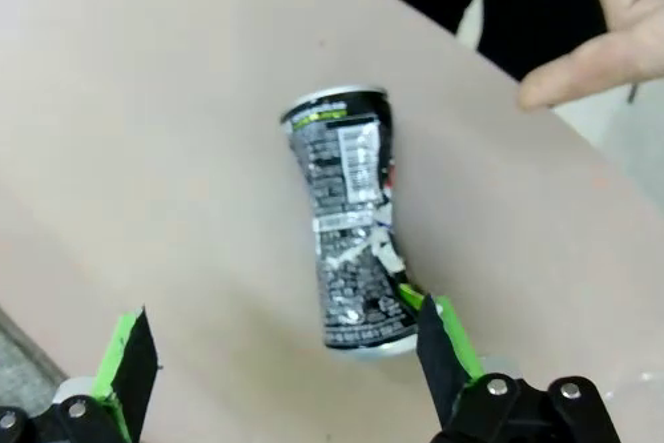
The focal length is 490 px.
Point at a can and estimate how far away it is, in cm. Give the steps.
Location: (339, 128)
Edges: (332, 89), (366, 354)
Apparent size = sqrt((366 - 332)^2 + (354 - 89)^2) = 267 px
True size: about 10.8 cm
Depth = focal length * true size / apparent size = 490 * 10.8 / 267 = 19.8 cm
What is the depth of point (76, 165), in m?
0.265
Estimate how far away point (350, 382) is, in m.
0.228
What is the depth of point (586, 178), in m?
0.221
